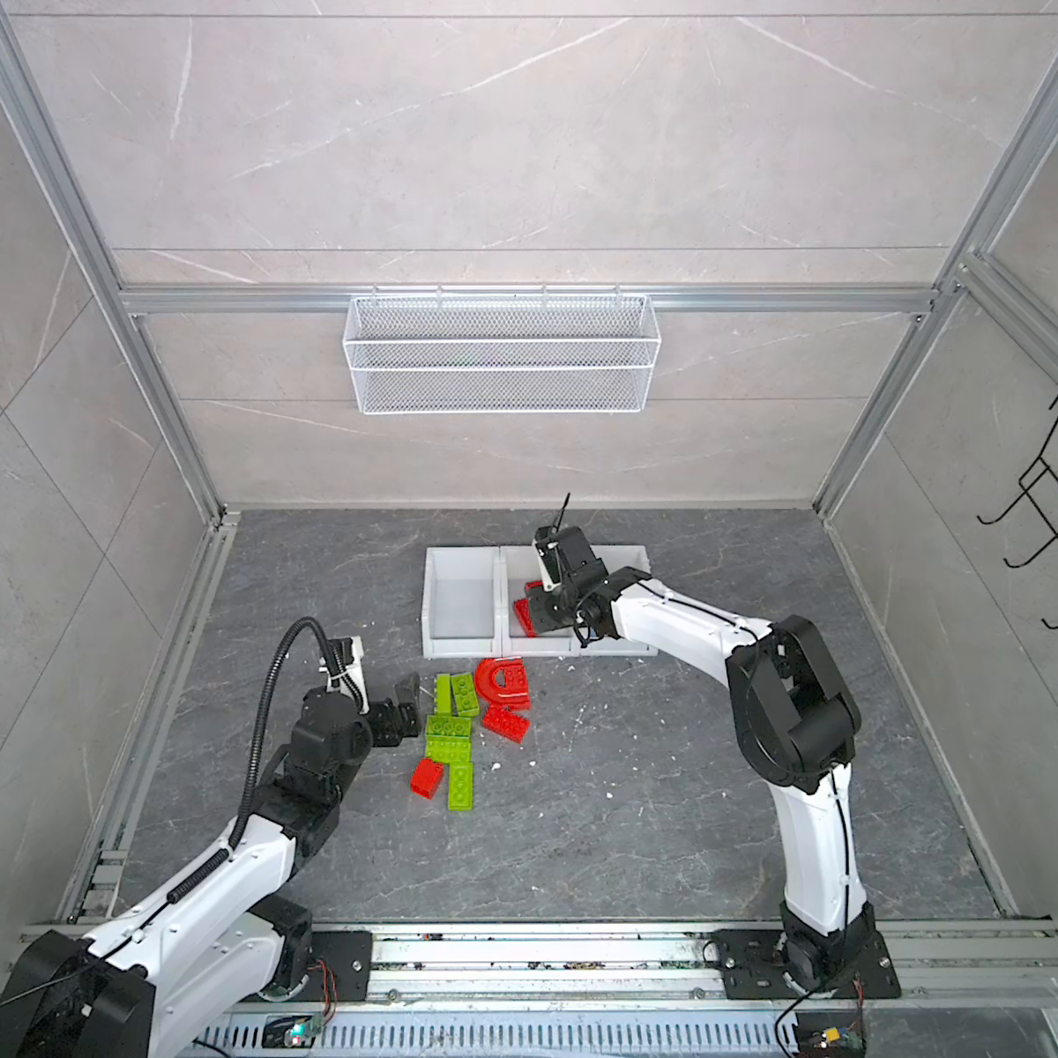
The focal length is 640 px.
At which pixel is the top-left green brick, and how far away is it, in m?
(443, 683), 0.962 m
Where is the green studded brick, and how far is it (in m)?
(442, 749), 0.917 m
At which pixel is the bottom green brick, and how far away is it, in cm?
(460, 778), 89.2 cm
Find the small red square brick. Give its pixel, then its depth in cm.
(424, 780), 88.8 cm
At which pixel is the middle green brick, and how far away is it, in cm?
(438, 725), 93.1 cm
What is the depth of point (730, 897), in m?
0.803
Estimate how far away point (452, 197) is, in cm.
84.1
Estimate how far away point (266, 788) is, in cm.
65.4
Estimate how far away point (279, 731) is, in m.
0.946
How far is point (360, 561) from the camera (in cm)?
115.2
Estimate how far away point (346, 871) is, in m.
0.820
